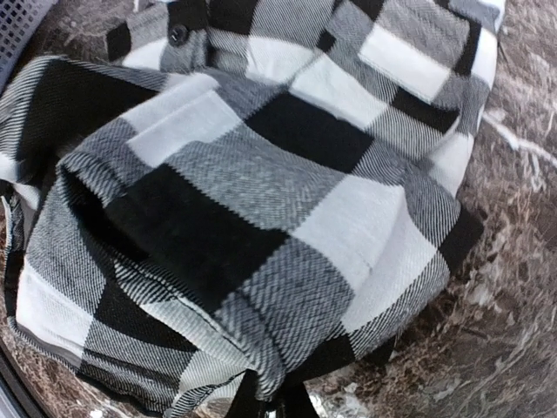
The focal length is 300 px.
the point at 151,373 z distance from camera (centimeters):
9.2
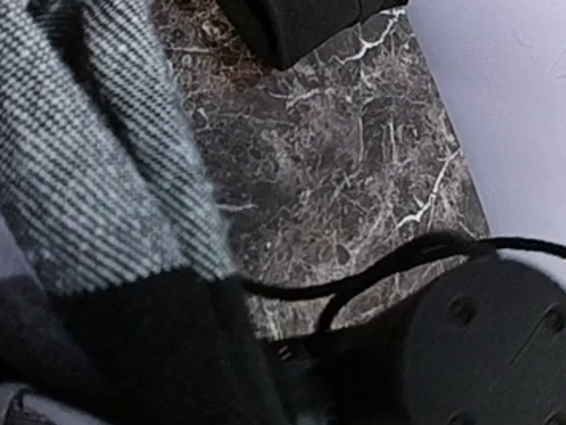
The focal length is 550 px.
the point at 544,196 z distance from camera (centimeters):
67.2
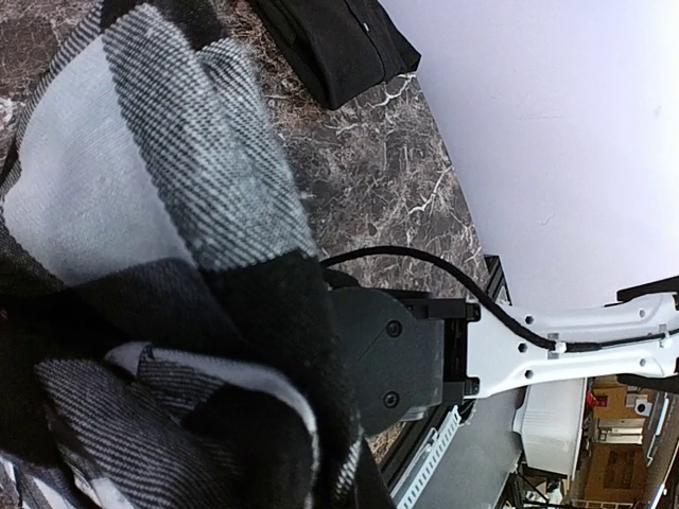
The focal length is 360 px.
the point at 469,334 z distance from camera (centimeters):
20.8
